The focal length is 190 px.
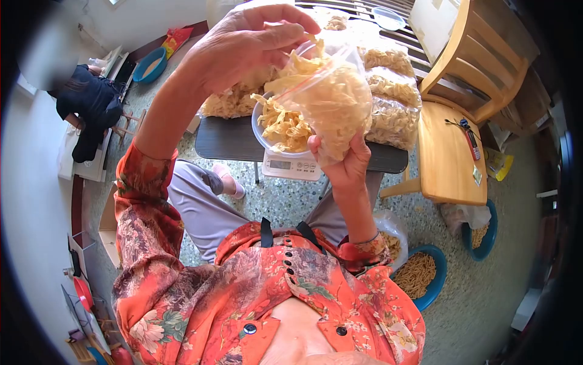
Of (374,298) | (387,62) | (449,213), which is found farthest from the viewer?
(449,213)

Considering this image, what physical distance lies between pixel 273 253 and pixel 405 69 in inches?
20.60

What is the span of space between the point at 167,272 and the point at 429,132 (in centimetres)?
79.8

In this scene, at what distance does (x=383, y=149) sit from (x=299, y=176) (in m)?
0.239

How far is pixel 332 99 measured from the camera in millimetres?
167

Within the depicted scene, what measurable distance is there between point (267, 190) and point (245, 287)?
745mm

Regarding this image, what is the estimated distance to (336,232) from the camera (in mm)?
465

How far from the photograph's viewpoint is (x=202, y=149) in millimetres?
470

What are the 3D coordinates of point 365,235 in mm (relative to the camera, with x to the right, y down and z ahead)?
(147, 109, 324)

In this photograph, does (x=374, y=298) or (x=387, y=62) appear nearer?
(x=374, y=298)

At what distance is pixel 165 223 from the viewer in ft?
0.776

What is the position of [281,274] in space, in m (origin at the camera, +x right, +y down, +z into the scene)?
(-0.011, 0.139, 0.247)

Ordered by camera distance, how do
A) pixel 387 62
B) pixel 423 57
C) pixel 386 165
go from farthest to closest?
pixel 423 57
pixel 386 165
pixel 387 62

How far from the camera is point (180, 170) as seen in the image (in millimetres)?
493

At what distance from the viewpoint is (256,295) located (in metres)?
0.202

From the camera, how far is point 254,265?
29.7 cm

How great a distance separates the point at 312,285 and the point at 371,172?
33.0 centimetres

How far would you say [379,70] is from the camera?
340 mm

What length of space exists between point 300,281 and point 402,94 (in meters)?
0.430

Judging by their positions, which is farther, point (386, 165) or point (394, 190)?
point (394, 190)

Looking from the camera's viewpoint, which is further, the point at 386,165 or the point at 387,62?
the point at 386,165

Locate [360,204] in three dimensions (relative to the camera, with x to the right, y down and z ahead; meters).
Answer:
(0.123, 0.045, 0.302)

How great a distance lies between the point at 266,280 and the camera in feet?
0.793
